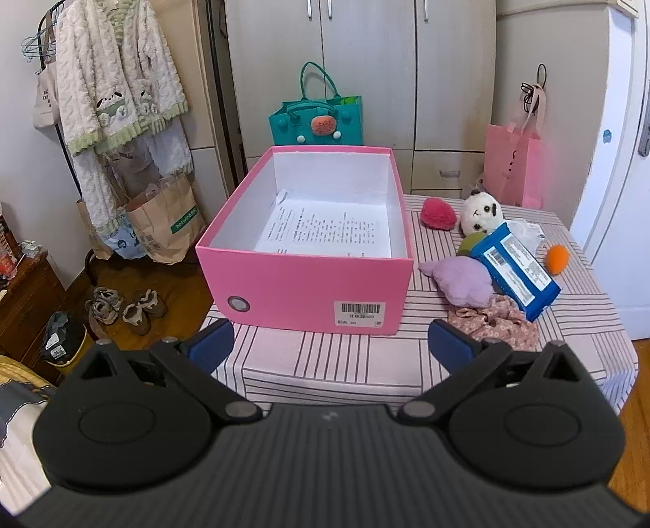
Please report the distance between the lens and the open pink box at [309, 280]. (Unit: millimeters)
274 mm

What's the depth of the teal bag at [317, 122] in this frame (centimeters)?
90.6 cm

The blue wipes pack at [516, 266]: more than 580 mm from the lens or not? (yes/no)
no

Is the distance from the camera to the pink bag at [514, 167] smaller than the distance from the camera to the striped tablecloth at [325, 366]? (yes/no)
no

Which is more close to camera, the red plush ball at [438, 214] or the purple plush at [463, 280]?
the purple plush

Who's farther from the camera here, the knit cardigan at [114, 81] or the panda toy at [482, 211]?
the knit cardigan

